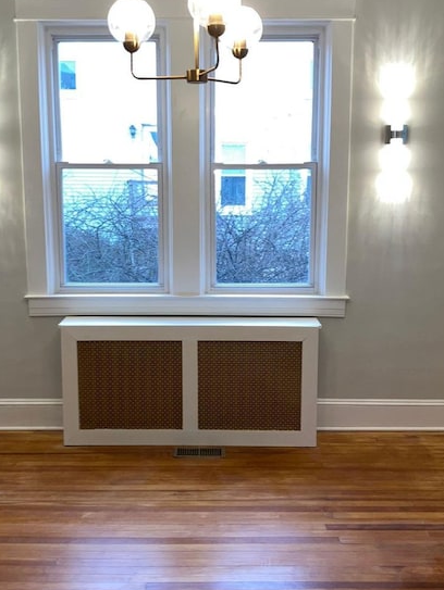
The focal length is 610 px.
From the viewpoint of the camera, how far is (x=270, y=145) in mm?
3818

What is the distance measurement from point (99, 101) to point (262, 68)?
3.36ft

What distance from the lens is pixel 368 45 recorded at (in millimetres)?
3621

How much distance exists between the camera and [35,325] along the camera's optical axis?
384 centimetres

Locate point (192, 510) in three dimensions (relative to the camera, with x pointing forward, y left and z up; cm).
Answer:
(297, 15, -106)

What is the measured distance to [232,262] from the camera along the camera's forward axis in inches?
154

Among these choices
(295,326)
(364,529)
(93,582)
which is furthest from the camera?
(295,326)

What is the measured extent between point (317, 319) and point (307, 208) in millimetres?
709

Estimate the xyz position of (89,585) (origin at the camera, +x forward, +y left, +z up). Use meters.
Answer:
(2.39, 0.52, -1.15)

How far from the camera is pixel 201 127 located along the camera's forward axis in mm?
3701

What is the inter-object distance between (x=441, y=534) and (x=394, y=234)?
1.78 metres

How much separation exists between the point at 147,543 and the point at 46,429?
1495 mm

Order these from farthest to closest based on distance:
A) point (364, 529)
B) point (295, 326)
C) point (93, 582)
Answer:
point (295, 326) → point (364, 529) → point (93, 582)

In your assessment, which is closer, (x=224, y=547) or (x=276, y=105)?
(x=224, y=547)

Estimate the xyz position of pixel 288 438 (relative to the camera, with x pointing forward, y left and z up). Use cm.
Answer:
(371, -40, -87)

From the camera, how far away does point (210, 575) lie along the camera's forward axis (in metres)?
2.46

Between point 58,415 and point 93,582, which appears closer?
point 93,582

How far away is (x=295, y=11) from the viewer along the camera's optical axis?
3573mm

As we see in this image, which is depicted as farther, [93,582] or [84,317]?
[84,317]

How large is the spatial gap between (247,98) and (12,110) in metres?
1.42

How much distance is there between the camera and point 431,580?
247cm

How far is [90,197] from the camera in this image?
3830 millimetres

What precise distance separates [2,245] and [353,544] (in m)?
2.63
